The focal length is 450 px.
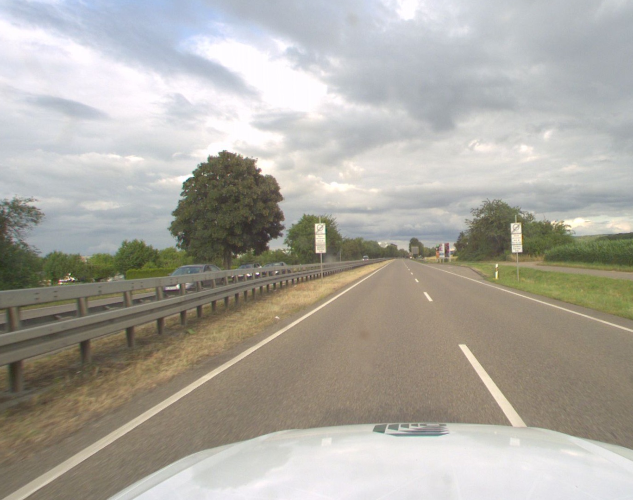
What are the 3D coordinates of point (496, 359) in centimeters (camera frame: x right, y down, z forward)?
(265, 158, 620)

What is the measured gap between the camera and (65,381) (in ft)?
20.8

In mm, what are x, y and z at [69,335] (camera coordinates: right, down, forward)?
(-2936, 1041, 6220)

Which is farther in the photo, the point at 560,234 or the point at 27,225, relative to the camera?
the point at 560,234

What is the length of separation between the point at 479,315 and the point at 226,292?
7226 millimetres

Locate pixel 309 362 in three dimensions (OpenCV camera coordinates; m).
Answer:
(-0.06, 1.65, 6.79)

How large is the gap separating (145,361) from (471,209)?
67.3 meters

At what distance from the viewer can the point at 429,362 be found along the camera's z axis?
6.34 meters

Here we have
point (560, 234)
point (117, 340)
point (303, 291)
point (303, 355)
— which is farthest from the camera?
point (560, 234)

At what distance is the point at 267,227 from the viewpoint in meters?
50.9

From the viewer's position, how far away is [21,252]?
25.1 meters

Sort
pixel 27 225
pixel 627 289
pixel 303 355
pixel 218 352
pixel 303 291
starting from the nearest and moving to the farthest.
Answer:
pixel 303 355 → pixel 218 352 → pixel 627 289 → pixel 303 291 → pixel 27 225

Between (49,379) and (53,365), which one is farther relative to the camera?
(53,365)

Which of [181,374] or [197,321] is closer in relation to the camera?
[181,374]

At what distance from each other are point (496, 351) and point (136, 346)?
20.3ft

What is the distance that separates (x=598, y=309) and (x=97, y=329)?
11291 mm

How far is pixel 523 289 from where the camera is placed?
1843 cm

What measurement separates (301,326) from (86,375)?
15.1 ft

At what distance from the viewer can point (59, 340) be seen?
6.04 m

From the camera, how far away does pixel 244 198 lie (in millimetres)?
49087

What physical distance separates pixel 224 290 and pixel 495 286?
531 inches

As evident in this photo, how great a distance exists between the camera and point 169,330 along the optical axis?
10.6 m

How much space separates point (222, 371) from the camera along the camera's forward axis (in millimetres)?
6467
